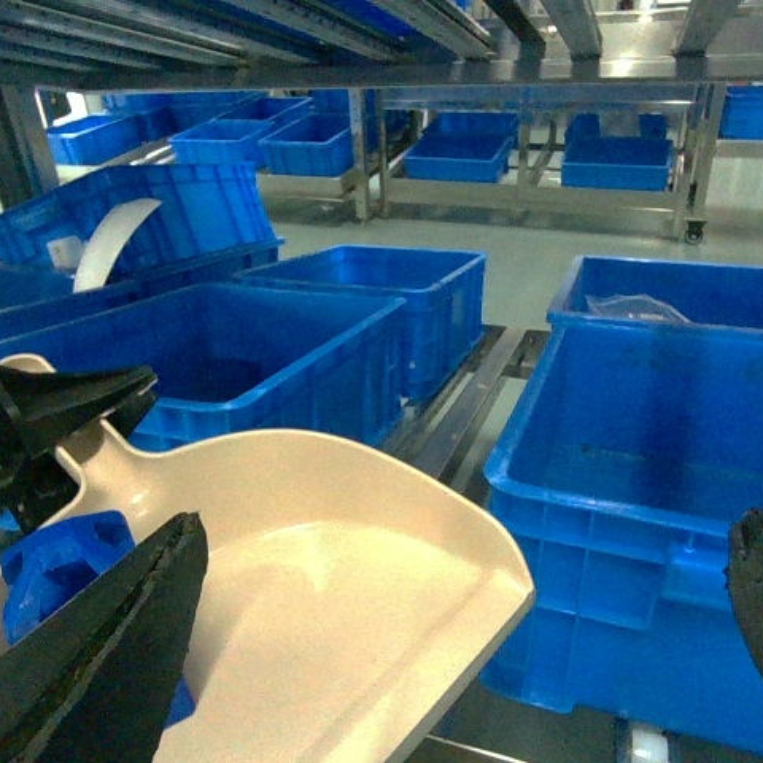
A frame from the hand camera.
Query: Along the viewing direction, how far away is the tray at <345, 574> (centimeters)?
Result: 31.9
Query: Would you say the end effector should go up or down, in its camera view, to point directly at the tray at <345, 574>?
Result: down
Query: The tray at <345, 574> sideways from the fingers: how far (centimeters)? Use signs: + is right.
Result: -4.0
